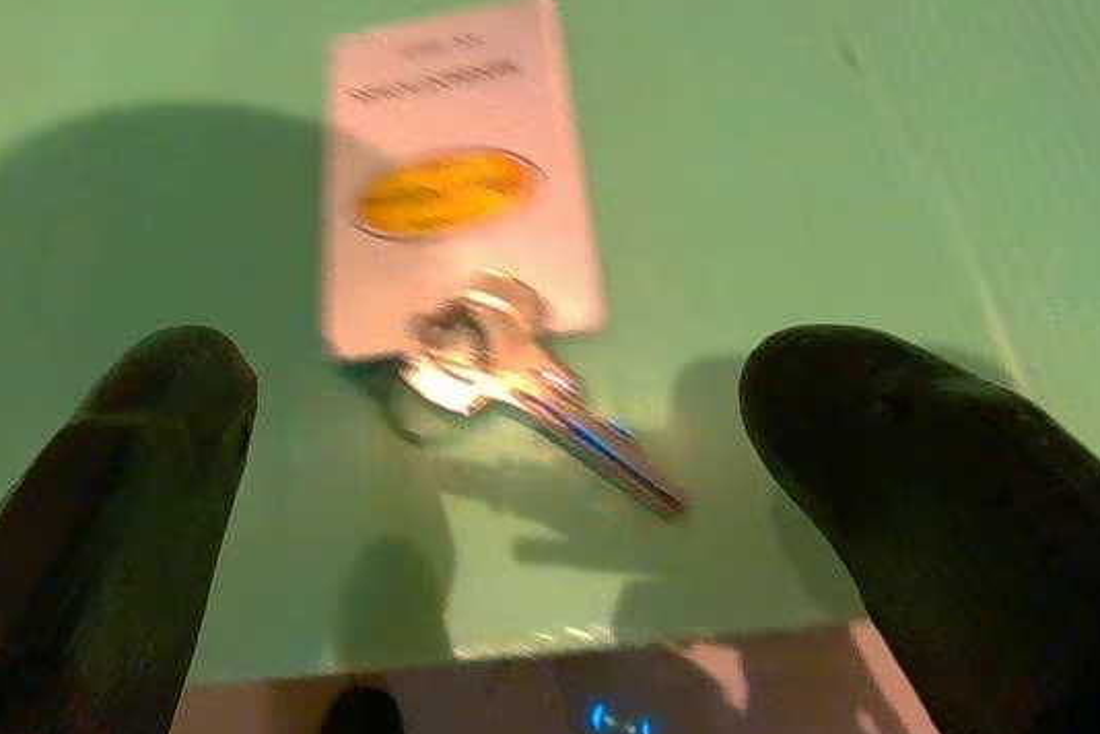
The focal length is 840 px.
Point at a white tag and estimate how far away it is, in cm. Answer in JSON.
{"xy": [450, 168], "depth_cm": 15.6}
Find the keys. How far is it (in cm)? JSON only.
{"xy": [516, 376], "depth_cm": 13.3}
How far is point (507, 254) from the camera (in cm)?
14.5
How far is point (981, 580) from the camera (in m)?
0.069
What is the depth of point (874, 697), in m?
0.119
